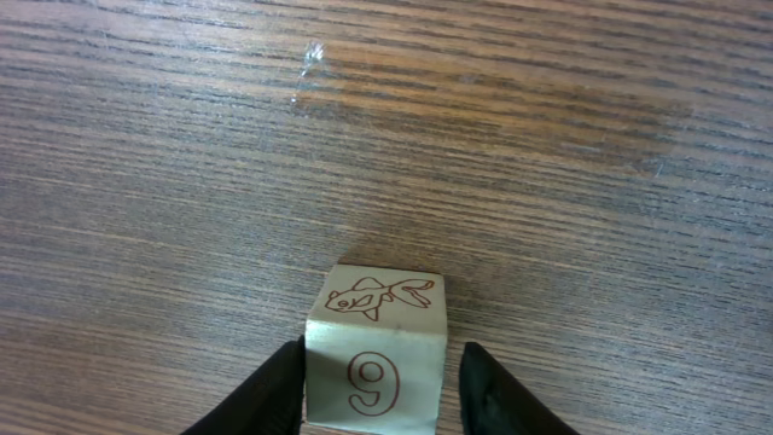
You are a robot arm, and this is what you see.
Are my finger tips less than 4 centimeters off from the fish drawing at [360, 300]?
Yes.
